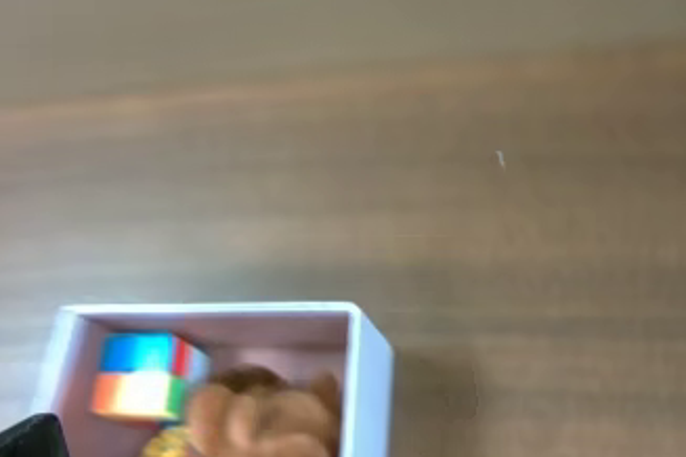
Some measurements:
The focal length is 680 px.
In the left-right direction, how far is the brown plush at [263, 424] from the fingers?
left: 0.083 metres
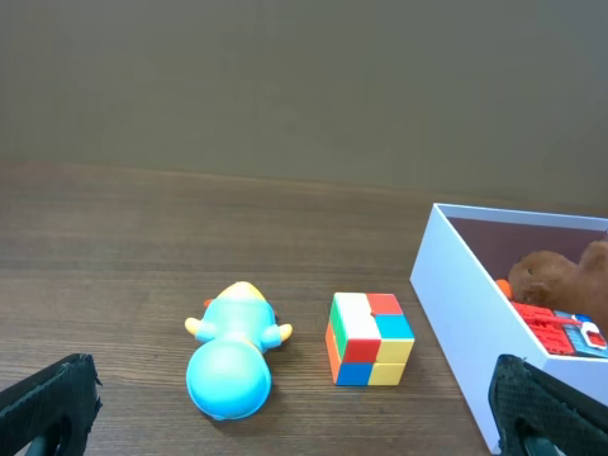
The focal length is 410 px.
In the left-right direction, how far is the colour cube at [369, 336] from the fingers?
right: 0.050 metres
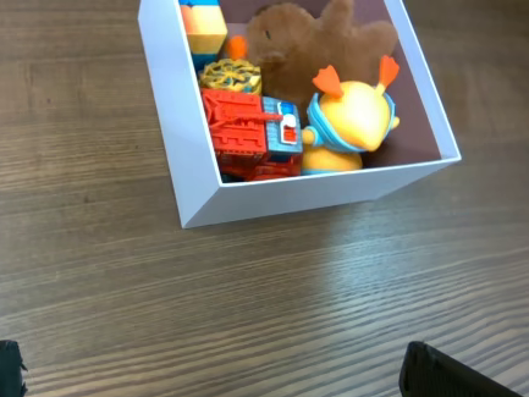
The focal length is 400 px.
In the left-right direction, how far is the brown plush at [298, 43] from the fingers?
right: 0.063 metres
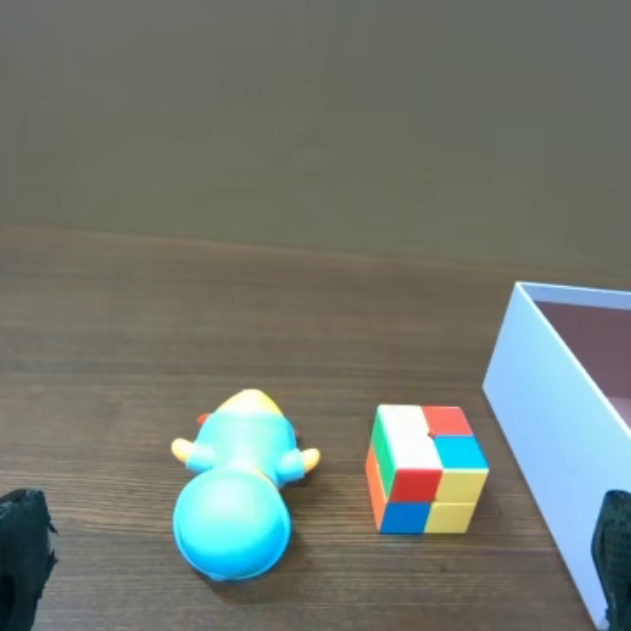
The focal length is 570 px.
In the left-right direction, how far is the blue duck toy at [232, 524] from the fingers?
left: 0.040 metres
